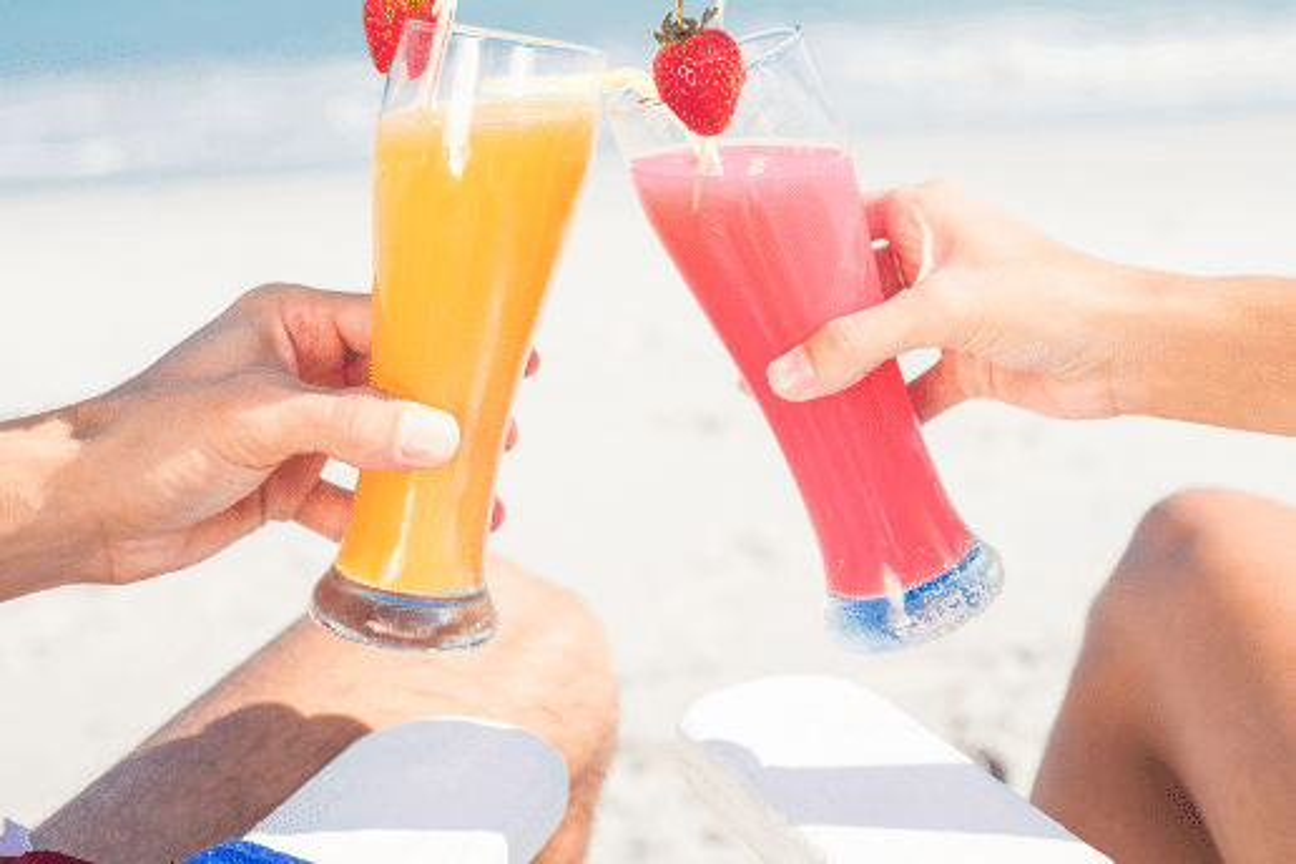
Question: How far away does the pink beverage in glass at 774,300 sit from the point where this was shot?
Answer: roughly 57.4 centimetres

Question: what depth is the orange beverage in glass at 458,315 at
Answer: roughly 55.5 centimetres

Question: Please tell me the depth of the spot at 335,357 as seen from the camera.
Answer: roughly 67.7 centimetres

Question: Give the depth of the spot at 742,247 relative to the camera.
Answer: roughly 56.5 centimetres

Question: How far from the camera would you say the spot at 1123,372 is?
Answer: roughly 59.0 centimetres

